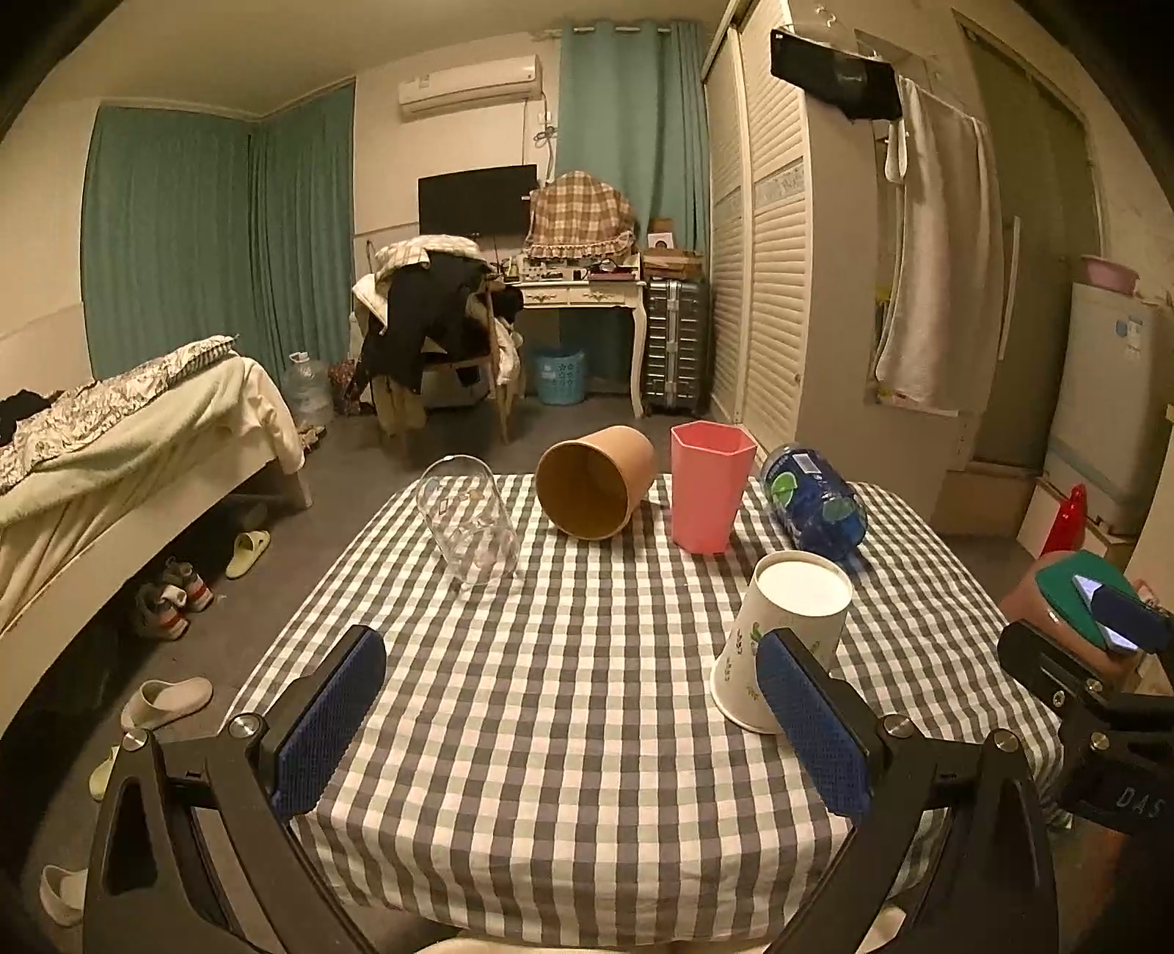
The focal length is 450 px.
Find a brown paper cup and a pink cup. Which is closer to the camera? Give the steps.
Brown paper cup: at (593, 481), depth: about 42.6 cm
Pink cup: at (711, 455), depth: about 30.7 cm
Comparison: 30.7 < 42.6
Closer to the camera: pink cup
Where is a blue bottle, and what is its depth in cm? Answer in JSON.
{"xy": [817, 505], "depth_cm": 31.0}
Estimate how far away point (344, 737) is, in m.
0.078
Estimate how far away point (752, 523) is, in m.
0.391
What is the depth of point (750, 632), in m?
0.198
